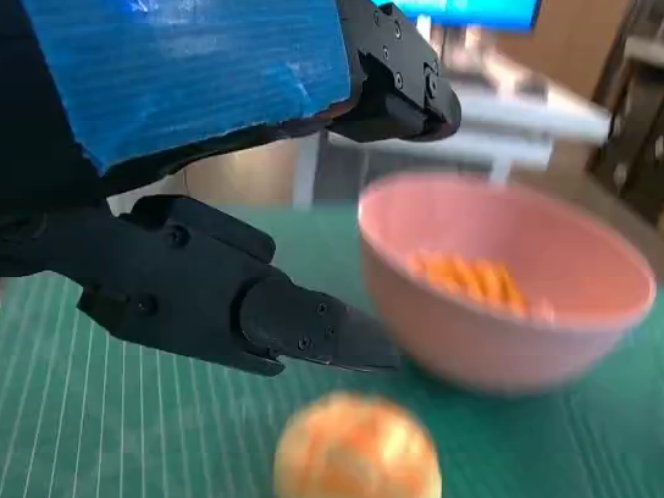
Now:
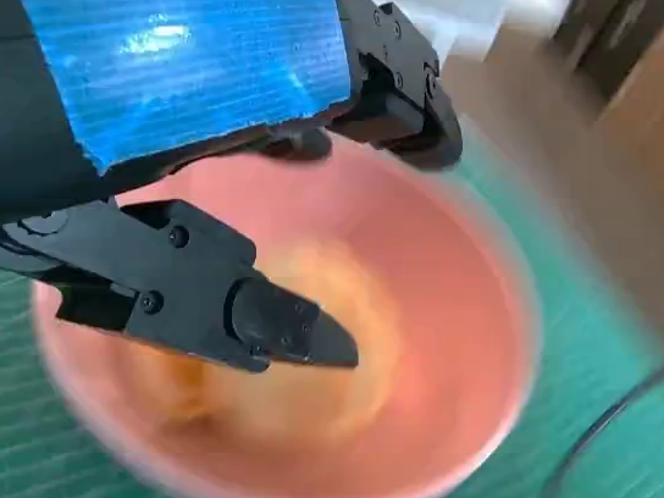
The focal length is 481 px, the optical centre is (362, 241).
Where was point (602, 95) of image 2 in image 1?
[655, 207]
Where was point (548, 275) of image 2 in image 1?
hidden
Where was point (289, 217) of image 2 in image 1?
[453, 244]
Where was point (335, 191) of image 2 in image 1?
[483, 222]
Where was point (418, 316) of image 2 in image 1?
[559, 298]
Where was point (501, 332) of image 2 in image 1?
[628, 281]
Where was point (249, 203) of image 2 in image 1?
[427, 233]
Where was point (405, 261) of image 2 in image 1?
[542, 264]
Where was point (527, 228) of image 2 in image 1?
hidden
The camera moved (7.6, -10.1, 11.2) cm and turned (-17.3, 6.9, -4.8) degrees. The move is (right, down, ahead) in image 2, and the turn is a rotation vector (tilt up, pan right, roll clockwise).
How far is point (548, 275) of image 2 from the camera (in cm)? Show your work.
Match in image 1: hidden, so can't triangulate
Depth ≈ 40.2 cm
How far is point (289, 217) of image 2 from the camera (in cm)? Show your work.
Match in image 1: (453, 244)
Lens distortion: small
With the camera's turn undone = (453, 244) rotated by (17.3, -6.9, 4.8) degrees = (402, 101)
Shift in y = 101 - 217 = -116 px
Pixels from centre = 101 - 241 = -140 px
Depth = (focal length · move down - pixels from centre · move ahead) / shift = (481 · (-10.1) - (-140) · 11.2) / (-116) = (-4858.1 - (-1568)) / (-116) = -3290.1 / (-116) = 28.4 cm
